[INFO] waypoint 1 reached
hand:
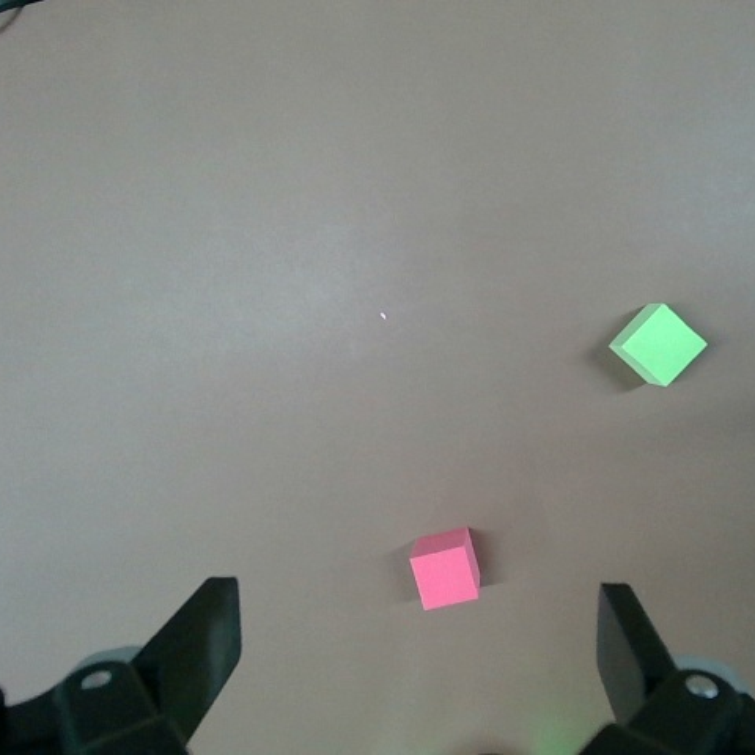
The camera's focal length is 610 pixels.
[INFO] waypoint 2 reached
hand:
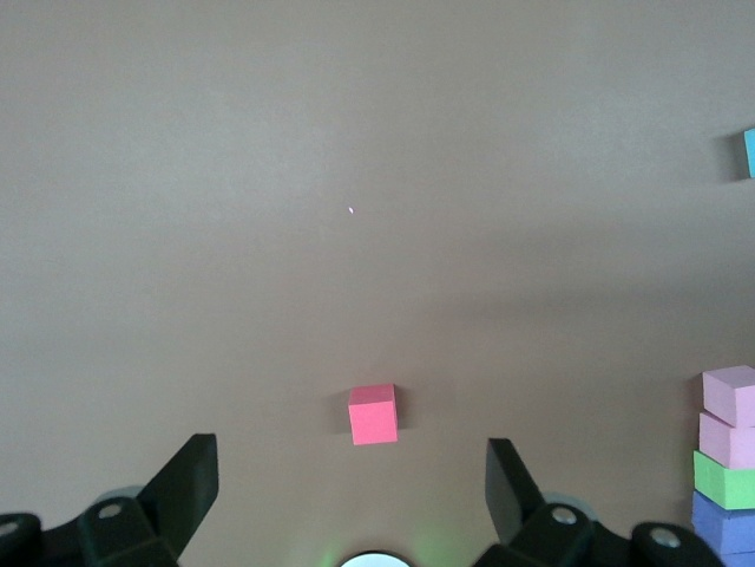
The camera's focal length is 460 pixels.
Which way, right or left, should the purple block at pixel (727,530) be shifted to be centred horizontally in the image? Left.
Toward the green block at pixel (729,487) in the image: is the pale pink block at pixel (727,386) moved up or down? Down.
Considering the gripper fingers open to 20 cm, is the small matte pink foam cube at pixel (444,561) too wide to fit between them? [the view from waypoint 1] No.
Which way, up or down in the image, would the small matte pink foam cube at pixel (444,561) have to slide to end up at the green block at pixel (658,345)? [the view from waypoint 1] Up.
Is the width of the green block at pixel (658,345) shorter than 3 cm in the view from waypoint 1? No.
